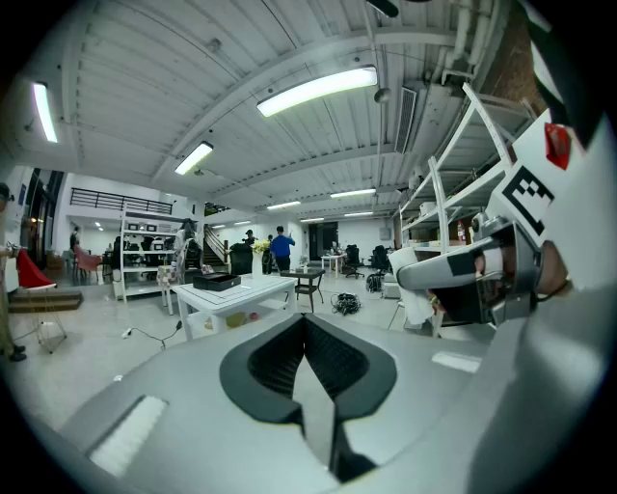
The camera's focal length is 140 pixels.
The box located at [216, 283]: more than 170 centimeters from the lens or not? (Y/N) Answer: N
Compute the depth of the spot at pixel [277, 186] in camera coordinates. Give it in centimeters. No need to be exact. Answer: It's 413 centimeters away.
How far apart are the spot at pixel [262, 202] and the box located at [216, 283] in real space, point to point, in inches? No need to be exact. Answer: Somewhere around 196 inches.
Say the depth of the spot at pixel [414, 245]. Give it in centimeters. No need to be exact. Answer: Close to 225 centimeters.
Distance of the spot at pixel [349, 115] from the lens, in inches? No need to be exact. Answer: 64 inches or so.
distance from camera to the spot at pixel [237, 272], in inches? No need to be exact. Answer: That's 104 inches.
